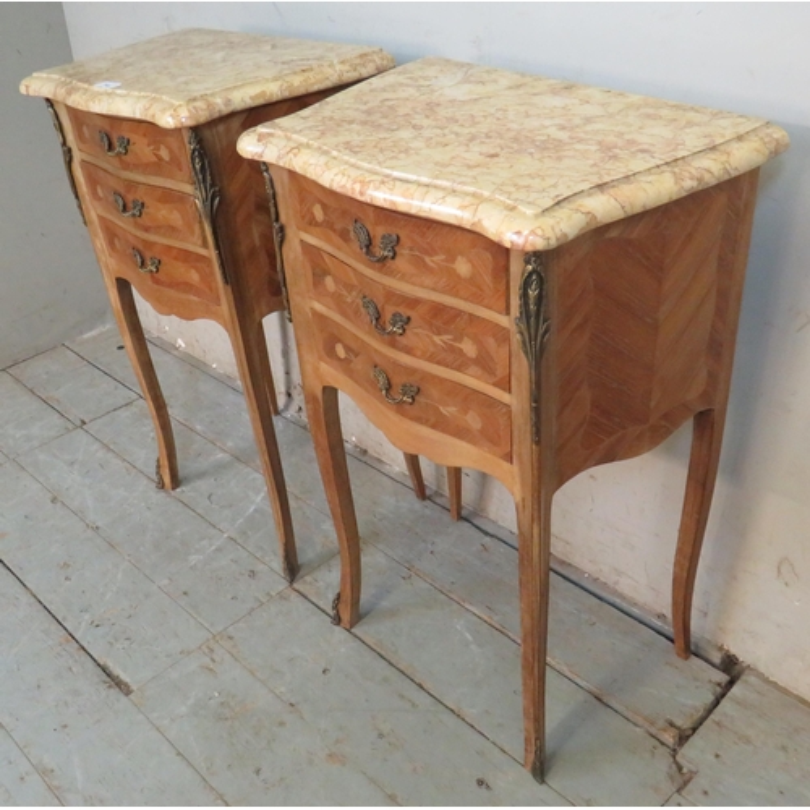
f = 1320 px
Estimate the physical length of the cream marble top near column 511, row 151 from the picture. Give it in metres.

0.52 m

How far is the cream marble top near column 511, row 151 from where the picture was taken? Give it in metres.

1.26 m

